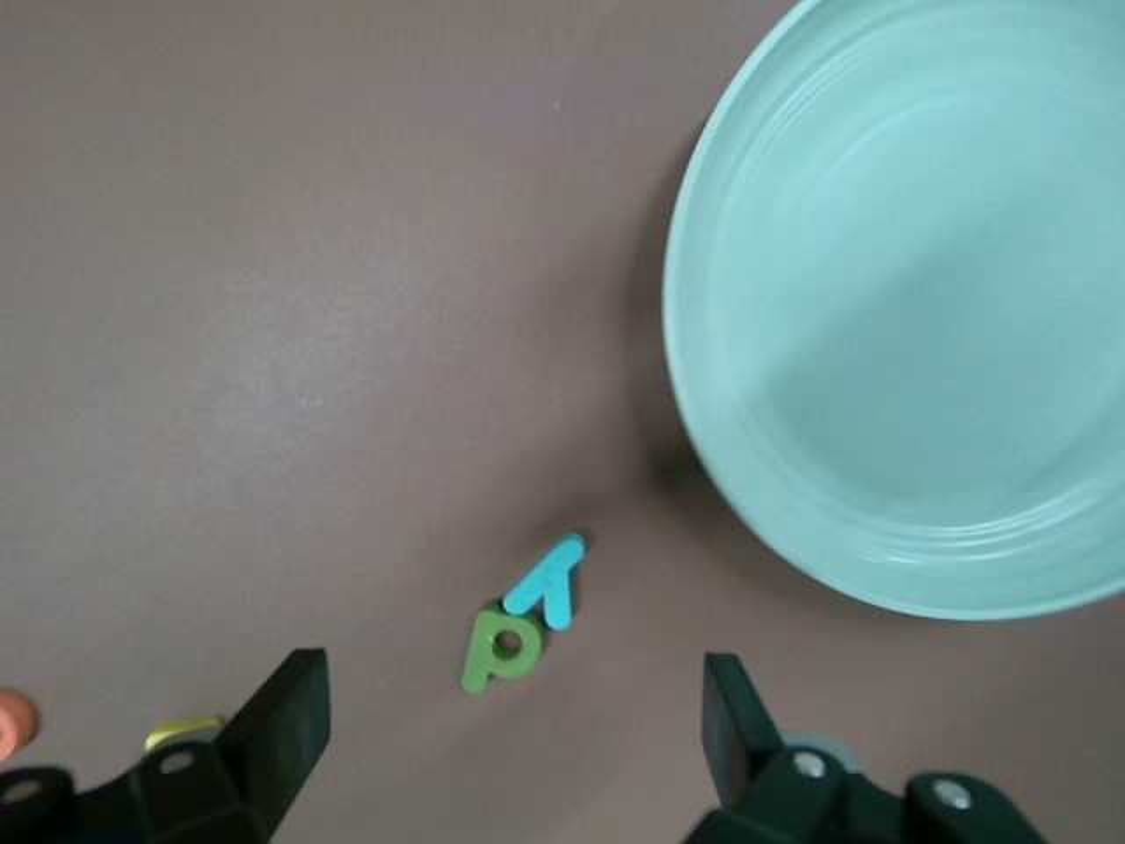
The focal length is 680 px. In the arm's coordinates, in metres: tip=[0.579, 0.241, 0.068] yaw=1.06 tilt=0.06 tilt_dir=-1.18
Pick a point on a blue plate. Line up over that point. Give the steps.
Blue plate: pixel (897, 276)
Going straight down, the gripper lands at: (540, 569)
Gap right in the image ≈ 0.111 m
Gap up in the image ≈ 0.096 m
Image right, in the arm's axes = (cos(yaw), sin(yaw)) = (cos(1.06), sin(1.06)) = (0.489, 0.872)
Image up, in the arm's axes = (-sin(yaw), cos(yaw)) = (-0.872, 0.489)
Move = gap right * image right + gap up * image up = 0.111 * (0.489, 0.872) + 0.096 * (-0.872, 0.489) = (-0.029, 0.144) m
New position = tip + move = (0.579, 0.241) + (-0.029, 0.144) = (0.550, 0.385) m
Length of the move = sqrt((-0.029)^2 + 0.144^2) = 0.147 m
Already lined up (within 0.02 m)? 0.147 >= 0.02, so no
